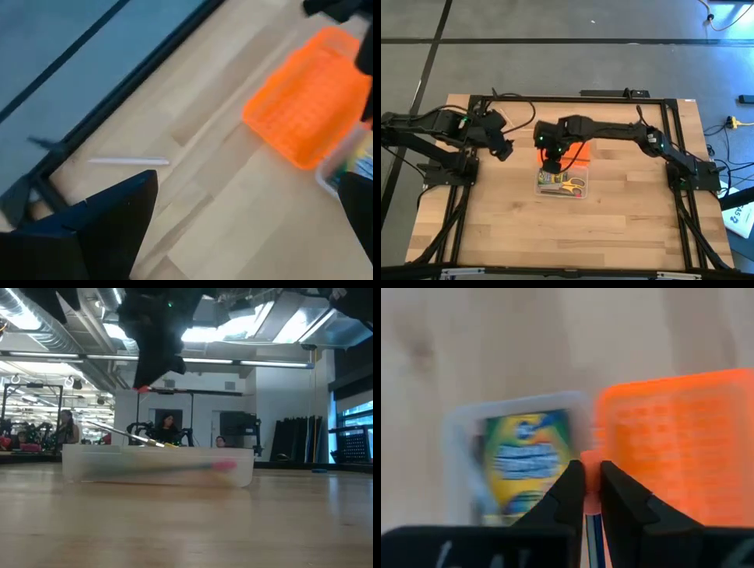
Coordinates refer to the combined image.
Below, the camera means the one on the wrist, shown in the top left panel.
1. Is the gripper to the left of the thin white stick at x=129, y=160 in the image? (Y/N)
N
2. How far does the hand have to reach forward to get level with the thin white stick at x=129, y=160?
about 0.281 m
